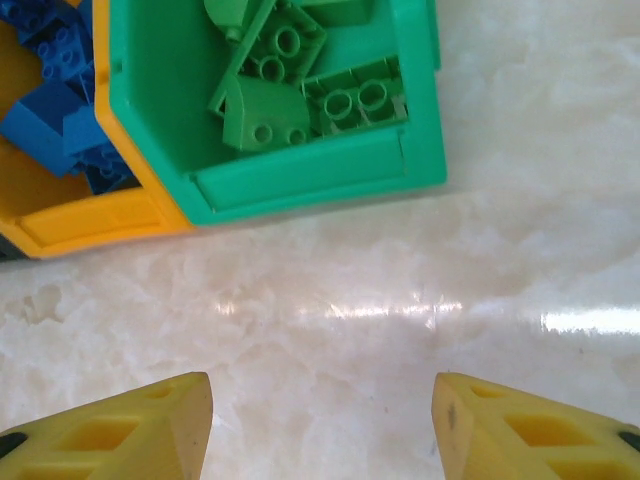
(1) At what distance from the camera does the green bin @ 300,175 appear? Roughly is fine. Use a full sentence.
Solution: Looking through the camera, the green bin @ 300,175 is about 164 mm away.
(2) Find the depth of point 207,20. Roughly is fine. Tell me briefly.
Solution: The picture puts point 207,20 at a depth of 198 mm.
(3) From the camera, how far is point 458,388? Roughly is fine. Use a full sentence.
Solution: From where the picture was taken, point 458,388 is about 80 mm away.
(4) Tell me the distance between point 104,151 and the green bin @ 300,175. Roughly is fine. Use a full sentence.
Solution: A string stretched from point 104,151 to the green bin @ 300,175 would measure 96 mm.
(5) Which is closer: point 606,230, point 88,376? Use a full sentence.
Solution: Comparing how far point 606,230 and point 88,376 are from the camera, the nearer is point 606,230.
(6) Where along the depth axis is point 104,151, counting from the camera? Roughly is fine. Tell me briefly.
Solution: The camera depth at point 104,151 is 183 mm.
